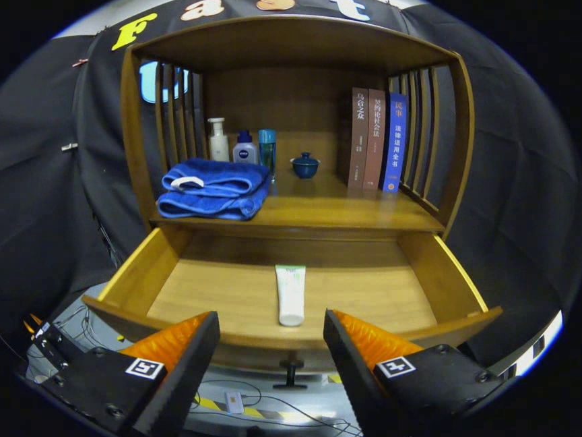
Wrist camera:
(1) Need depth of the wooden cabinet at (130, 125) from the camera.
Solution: 247 mm
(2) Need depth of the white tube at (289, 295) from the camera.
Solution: 330 mm
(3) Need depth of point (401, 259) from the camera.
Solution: 422 mm
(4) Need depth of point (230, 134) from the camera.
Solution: 590 mm
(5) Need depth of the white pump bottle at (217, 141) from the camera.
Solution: 479 mm
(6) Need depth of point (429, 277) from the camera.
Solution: 326 mm
